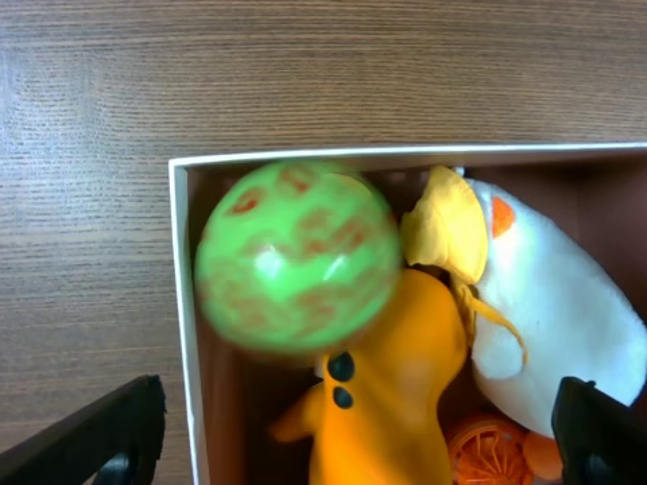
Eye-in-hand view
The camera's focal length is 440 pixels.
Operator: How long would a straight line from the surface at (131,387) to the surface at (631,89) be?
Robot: 27.4 centimeters.
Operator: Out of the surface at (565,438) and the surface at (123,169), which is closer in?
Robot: The surface at (565,438).
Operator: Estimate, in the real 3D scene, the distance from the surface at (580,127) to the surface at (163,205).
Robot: 22.5 centimeters.
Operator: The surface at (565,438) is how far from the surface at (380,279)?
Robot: 7.7 centimeters.
